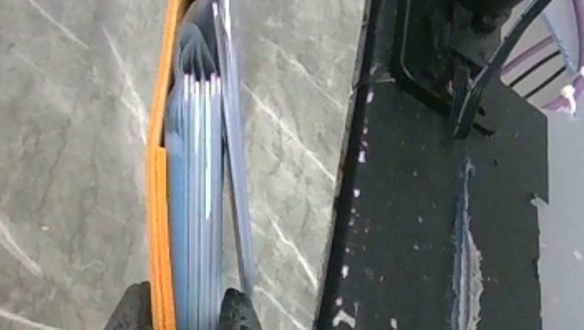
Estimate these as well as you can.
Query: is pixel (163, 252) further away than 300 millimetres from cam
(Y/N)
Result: N
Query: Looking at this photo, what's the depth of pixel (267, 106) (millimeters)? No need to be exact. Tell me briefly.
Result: The depth of pixel (267, 106) is 315 millimetres.
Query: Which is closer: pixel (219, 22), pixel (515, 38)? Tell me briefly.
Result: Weighing pixel (219, 22) against pixel (515, 38) for camera distance, the nearer is pixel (219, 22).
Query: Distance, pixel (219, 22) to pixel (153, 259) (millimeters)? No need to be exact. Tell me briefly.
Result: The segment joining pixel (219, 22) and pixel (153, 259) has a length of 49 millimetres.
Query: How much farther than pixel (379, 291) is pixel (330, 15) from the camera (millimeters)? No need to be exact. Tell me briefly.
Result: From the viewpoint, pixel (330, 15) is farther than pixel (379, 291) by approximately 69 millimetres.
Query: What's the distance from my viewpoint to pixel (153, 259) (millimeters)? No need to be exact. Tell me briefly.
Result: From the lens, pixel (153, 259) is about 119 millimetres away.
